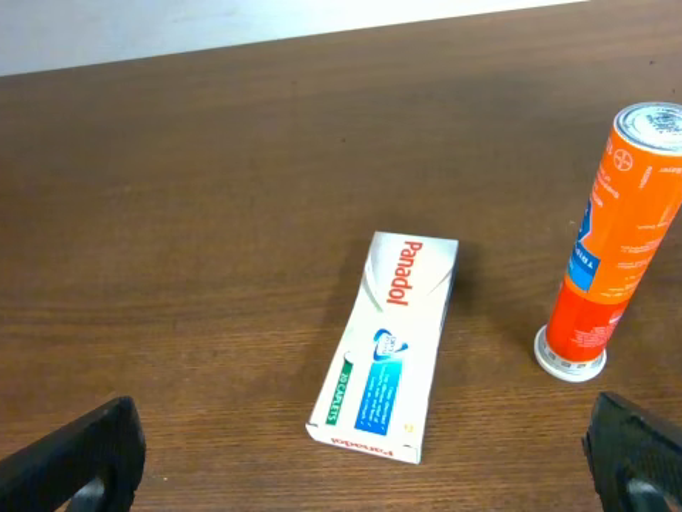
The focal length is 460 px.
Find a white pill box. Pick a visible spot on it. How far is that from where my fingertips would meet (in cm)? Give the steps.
Where the fingertips would meet: at (364, 420), depth ~ 9.5 cm
White pill box: at (370, 413), depth ~ 20.3 cm
Forward = object depth - fingertip depth = 20.3 - 9.5 = 10.8 cm
Right of the fingertips ~ 0.1 cm
Down from the fingertips ~ 3.5 cm
Total distance = sqrt(forward**2 + right**2 + down**2) = sqrt(10.8**2 + 0.1**2 + 3.5**2) = 11.4 cm
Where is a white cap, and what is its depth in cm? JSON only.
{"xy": [574, 371], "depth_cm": 22.7}
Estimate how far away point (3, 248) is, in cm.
35.4
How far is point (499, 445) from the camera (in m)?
0.214
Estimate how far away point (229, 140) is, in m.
0.422
